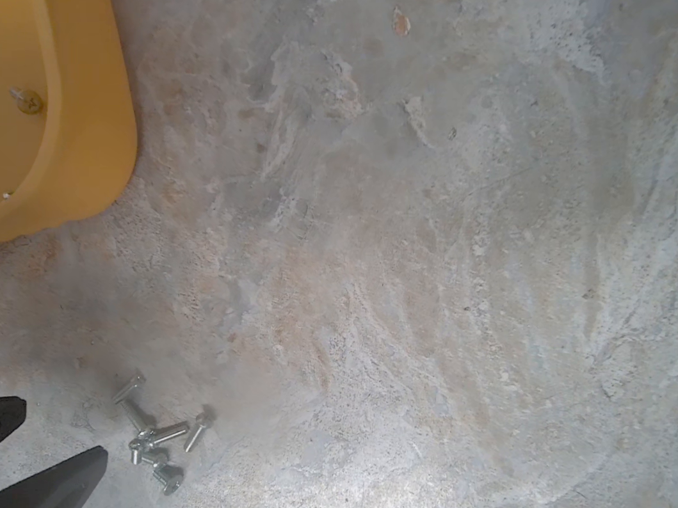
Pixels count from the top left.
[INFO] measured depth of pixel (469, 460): 21 cm
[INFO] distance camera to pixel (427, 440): 21 cm
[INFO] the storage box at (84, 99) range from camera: 20 cm
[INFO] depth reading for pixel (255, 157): 24 cm
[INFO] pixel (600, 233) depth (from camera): 20 cm
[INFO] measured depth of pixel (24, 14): 26 cm
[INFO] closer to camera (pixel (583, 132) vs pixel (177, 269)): Pixel (583, 132)
